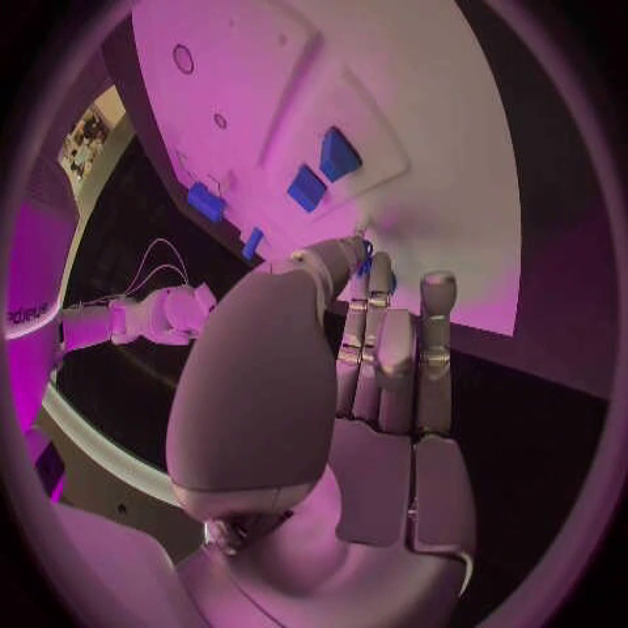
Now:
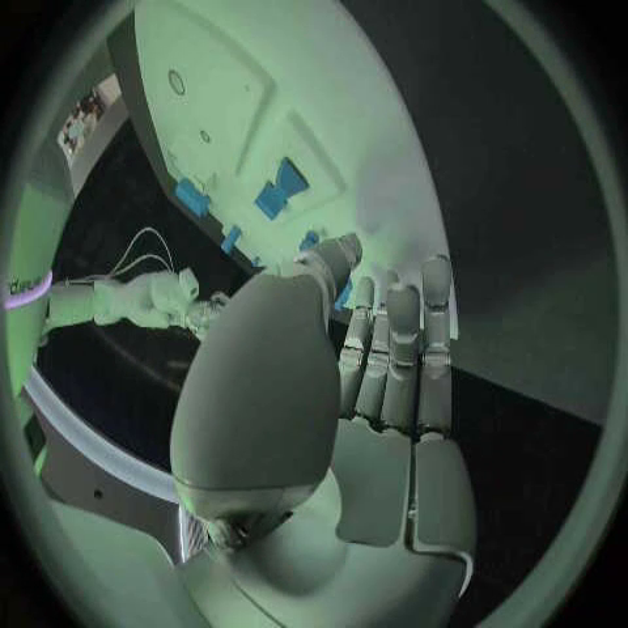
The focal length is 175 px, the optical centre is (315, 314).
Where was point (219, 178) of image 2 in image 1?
[237, 173]
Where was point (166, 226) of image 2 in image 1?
[180, 239]
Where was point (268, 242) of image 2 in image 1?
[296, 242]
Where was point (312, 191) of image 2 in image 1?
[363, 170]
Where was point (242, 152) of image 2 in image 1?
[269, 131]
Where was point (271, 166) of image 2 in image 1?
[309, 144]
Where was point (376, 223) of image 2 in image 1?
[441, 206]
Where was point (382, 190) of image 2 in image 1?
[455, 165]
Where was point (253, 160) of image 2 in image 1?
[282, 140]
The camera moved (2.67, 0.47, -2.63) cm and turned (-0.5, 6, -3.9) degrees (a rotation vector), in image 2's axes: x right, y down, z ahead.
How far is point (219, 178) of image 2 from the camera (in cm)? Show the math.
Same point in image 1: (237, 173)
Lens distortion: too large to triangulate
Depth ≈ 17.4 cm
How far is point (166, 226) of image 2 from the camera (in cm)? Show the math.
Same point in image 1: (180, 239)
Lens distortion: too large to triangulate
Depth ≈ 47.8 cm
